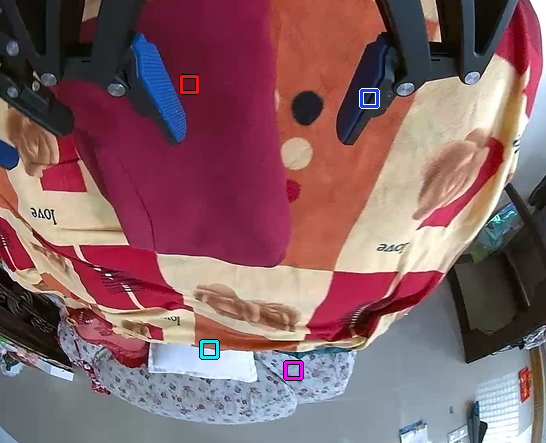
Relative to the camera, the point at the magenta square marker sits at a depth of 86.5 centimeters.
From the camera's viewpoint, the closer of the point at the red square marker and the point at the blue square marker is the point at the blue square marker.
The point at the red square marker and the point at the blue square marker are 11.8 centimeters apart.
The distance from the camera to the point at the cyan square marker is 78.4 centimeters.
